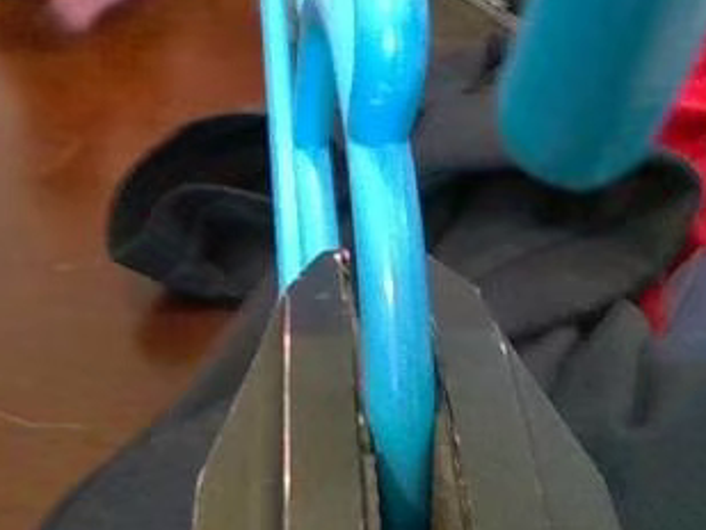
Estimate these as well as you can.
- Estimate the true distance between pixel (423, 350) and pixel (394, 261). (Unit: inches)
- 0.3 in.
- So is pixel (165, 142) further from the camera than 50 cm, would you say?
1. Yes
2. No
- 2
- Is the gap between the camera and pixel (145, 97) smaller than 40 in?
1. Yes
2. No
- 1
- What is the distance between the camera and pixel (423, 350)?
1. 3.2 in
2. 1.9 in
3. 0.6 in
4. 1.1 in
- 1
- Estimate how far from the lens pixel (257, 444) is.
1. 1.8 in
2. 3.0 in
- 2
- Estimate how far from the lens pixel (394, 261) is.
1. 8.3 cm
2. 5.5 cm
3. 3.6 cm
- 1
